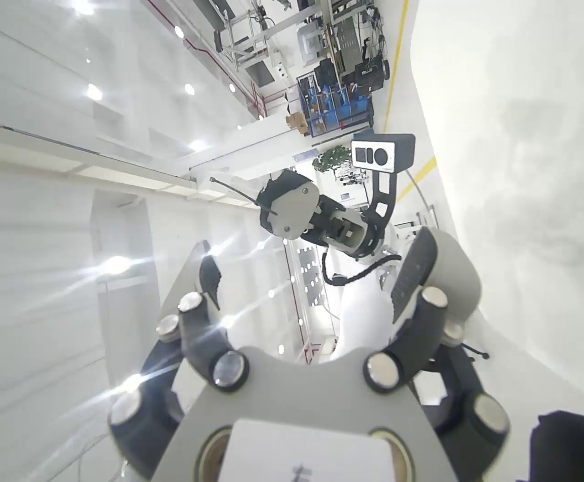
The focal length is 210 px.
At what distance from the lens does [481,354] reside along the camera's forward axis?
2.15 metres

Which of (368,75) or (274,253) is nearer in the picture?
(368,75)

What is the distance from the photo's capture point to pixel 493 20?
21.7cm

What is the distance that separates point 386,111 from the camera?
370.9cm

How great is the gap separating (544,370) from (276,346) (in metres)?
6.36

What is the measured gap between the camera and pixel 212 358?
6.4 cm

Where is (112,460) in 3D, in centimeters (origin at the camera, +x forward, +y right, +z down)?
(308.2, -305.0, 363.2)

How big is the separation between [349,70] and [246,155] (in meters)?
3.22

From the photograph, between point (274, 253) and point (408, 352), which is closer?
point (408, 352)

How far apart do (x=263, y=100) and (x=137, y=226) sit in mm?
5518

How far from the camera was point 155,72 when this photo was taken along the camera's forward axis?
435.3cm

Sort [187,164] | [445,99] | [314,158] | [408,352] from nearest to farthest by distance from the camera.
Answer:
[408,352] → [445,99] → [187,164] → [314,158]

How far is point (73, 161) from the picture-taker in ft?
9.90

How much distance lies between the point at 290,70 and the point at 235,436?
6690 millimetres

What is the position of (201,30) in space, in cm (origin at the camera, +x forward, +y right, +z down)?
(486.5, -257.8, -465.5)

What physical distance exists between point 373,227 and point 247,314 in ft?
20.41

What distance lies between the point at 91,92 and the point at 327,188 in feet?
18.89

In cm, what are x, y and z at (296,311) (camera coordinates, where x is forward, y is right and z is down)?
(755.9, -49.5, 320.9)

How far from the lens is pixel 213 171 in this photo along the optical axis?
536.1 cm

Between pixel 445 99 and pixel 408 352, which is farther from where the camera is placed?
pixel 445 99

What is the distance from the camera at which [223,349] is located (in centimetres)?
6.6

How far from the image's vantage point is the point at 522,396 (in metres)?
1.59

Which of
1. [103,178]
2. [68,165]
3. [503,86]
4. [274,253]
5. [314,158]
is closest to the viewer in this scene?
[503,86]
